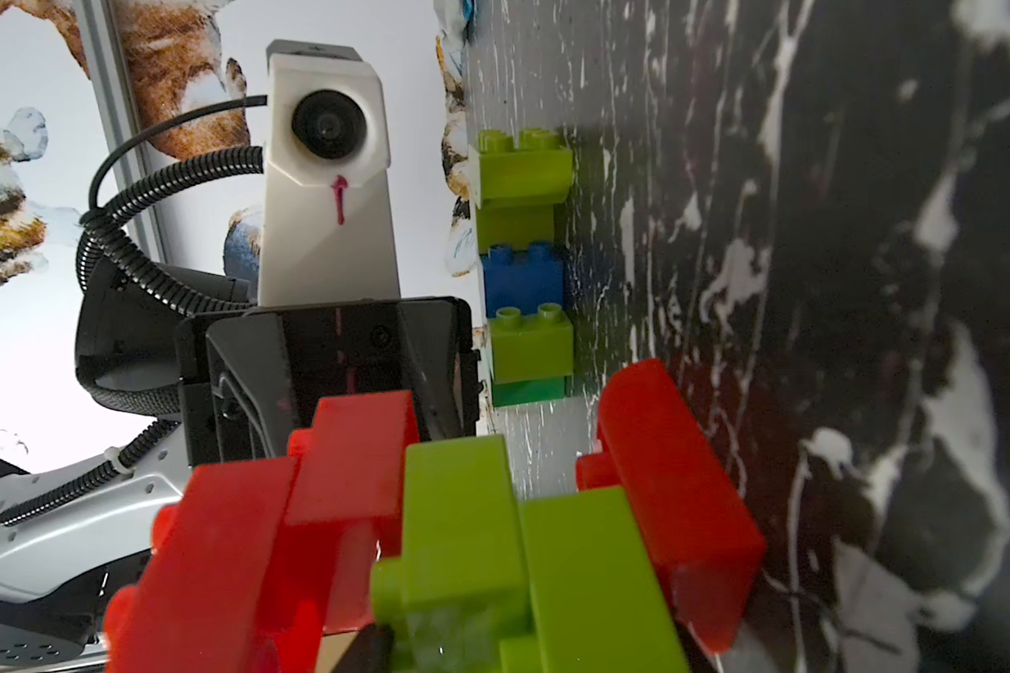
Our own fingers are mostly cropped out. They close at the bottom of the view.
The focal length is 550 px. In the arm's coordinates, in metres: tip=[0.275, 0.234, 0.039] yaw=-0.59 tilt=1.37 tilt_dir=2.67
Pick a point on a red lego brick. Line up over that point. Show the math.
Red lego brick: pixel (660, 461)
Where the gripper would land: (534, 652)
Offset right in the image: about -0.015 m (measured parallel to the ground, though from here the point appears right of the landing spot)
Offset up in the image: about 0.024 m
Image right, in the arm's axes = (cos(yaw), sin(yaw)) = (cos(-0.59), sin(-0.59)) = (0.831, -0.556)
Image up, in the arm's axes = (-sin(yaw), cos(yaw)) = (0.556, 0.831)
Move = offset right * image right + offset up * image up = -0.015 * (0.831, -0.556) + 0.024 * (0.556, 0.831) = (0.001, 0.028) m
New position = tip + move = (0.275, 0.234) + (0.001, 0.028) = (0.276, 0.262) m
Length of the move = sqrt(0.001^2 + 0.028^2) = 0.028 m
Lined up already (within 0.02 m)? 0.028 >= 0.02, so no
